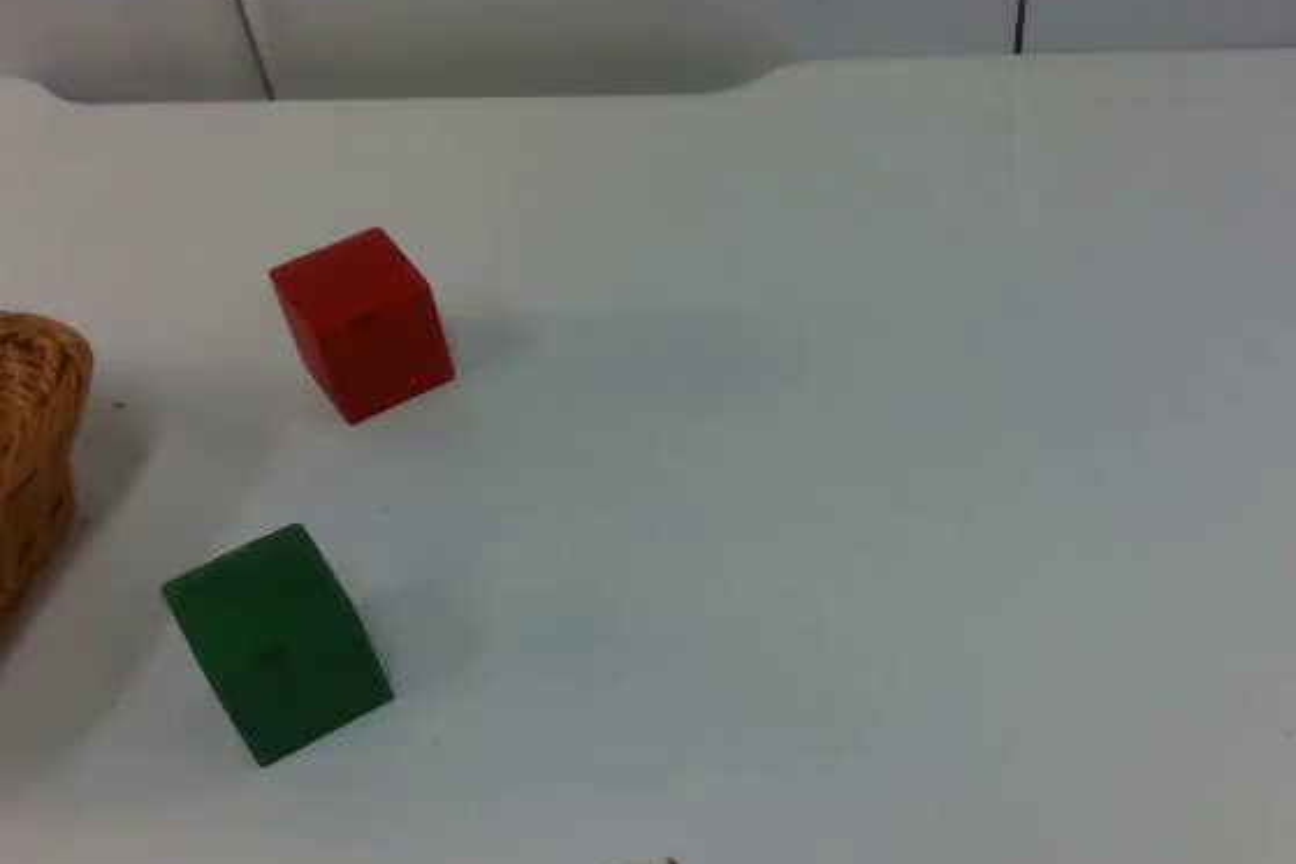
<question>Need the closer of the basket at (42, 355) and the green cube at (274, 633) to the camera. Answer in a sentence.</question>
<answer>For the basket at (42, 355) versus the green cube at (274, 633), closer to the camera is the green cube.</answer>
<question>Need to know how long the green cube at (274, 633) is before moving on. Report lengths in inches. Answer in a sentence.</question>
<answer>The physical length of the green cube at (274, 633) comes to roughly 2.7 inches.</answer>
